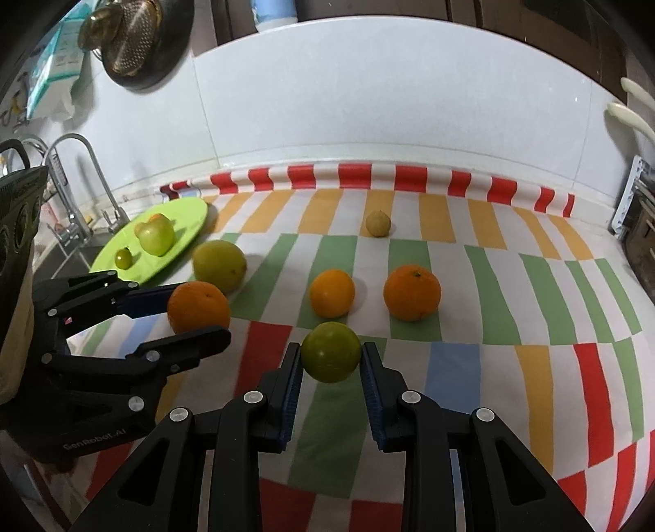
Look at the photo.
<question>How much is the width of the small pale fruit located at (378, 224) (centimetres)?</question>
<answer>About 2.6 centimetres across.</answer>
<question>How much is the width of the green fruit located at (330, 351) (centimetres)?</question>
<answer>About 2.9 centimetres across.</answer>
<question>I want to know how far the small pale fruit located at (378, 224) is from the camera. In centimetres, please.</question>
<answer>Maybe 24.4 centimetres.</answer>
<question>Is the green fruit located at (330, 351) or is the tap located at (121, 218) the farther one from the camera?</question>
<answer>The tap.</answer>
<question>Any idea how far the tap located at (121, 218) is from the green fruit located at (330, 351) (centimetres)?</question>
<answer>I'd say 51.3 centimetres.</answer>
